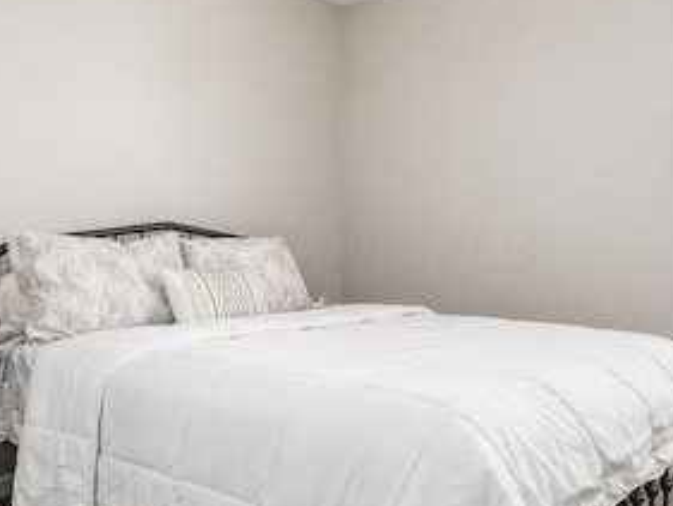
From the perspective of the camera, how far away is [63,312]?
259 cm

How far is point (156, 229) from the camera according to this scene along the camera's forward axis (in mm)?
3506

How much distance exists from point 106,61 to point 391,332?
1995mm

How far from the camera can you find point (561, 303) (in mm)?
3459

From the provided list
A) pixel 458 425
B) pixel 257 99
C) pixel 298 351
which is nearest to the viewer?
pixel 458 425

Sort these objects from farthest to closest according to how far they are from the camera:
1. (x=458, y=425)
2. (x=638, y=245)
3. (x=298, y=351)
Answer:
(x=638, y=245) → (x=298, y=351) → (x=458, y=425)

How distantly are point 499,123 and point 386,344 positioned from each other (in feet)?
6.49

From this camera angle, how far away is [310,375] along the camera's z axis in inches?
66.7

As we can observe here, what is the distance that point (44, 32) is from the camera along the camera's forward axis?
3.14 meters

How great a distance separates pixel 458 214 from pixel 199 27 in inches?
69.9

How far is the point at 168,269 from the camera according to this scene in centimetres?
299

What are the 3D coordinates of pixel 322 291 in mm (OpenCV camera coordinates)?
(-79, 250, 4429)

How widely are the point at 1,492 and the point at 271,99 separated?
2.49 metres

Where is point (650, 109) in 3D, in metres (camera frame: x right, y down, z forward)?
(1.49, -0.68, 3.11)

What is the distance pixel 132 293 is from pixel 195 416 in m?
1.17

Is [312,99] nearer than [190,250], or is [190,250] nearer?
[190,250]

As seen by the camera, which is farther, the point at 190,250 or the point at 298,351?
the point at 190,250

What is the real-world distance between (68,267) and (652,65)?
2.72m

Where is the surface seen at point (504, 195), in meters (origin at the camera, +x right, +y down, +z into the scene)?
(0.94, -0.32, 3.70)

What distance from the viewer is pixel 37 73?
10.3 ft

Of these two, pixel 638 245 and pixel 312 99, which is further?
pixel 312 99

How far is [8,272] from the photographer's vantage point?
9.94 feet

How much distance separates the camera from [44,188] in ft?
10.3
